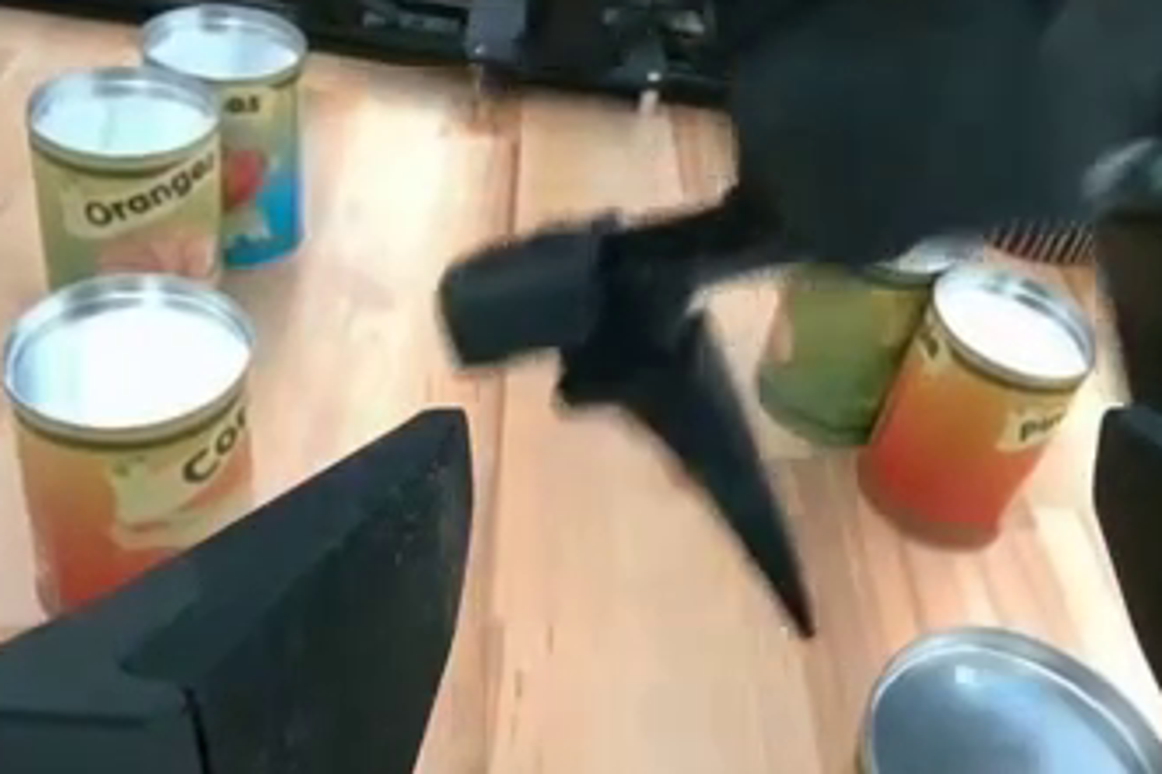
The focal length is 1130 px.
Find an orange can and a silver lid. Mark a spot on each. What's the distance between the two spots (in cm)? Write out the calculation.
Orange can: at (995, 369), depth ≈ 41.6 cm
Silver lid: at (131, 348), depth ≈ 32.9 cm
Difference in the image plane ≈ 27.6 cm
Depth difference = 41.6 - 32.9 = 8.7 cm
Total distance = √(difference in the image plane² + depth difference²) = √(27.6² + 8.7²) = 28.9 cm
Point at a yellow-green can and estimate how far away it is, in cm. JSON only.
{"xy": [124, 124], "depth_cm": 41.5}
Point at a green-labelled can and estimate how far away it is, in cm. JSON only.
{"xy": [848, 316], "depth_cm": 46.8}
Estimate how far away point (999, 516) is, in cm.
46.5
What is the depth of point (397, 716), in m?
0.085
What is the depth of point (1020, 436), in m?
0.429
